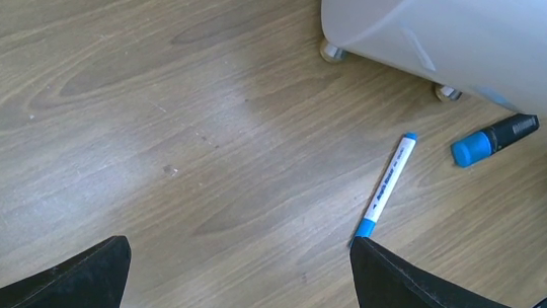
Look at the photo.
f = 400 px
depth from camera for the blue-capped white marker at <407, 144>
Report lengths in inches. Roughly 14.6 inches
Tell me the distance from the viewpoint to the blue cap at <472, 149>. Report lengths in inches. Roughly 15.0 inches
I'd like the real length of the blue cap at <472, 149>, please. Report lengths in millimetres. Roughly 38 millimetres
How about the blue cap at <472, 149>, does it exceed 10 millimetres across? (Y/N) Y
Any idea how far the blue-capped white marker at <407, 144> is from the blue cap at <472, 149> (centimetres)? Roughly 6.8 centimetres
